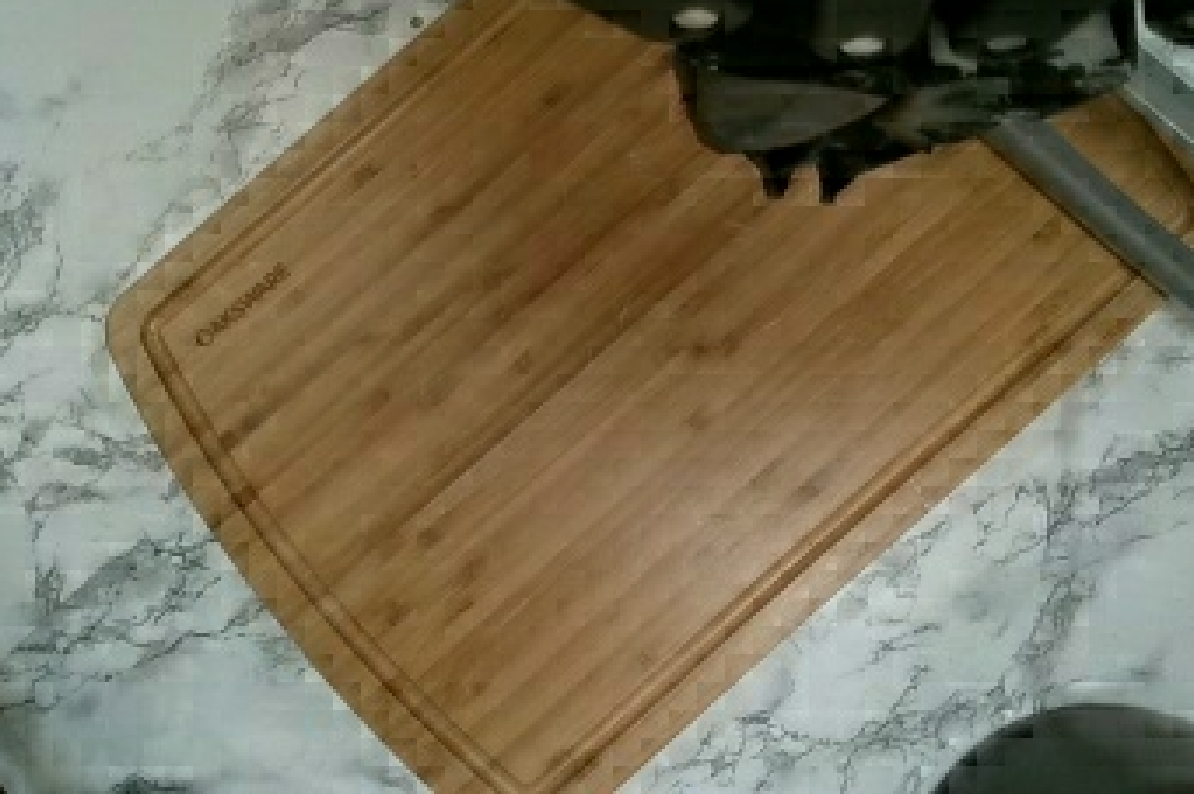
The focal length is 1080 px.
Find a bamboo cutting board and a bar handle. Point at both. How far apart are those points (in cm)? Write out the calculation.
Bamboo cutting board: at (646, 428), depth ≈ 44.6 cm
Bar handle: at (1150, 253), depth ≈ 41.9 cm
Offset in the image plane ≈ 20.6 cm
Depth offset = 44.6 - 41.9 = 2.7 cm
Distance = √(offset in the image plane² + depth offset²) = √(20.6² + 2.7²) = 20.8 cm
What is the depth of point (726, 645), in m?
0.43
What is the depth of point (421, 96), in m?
0.47
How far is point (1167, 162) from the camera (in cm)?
43.8
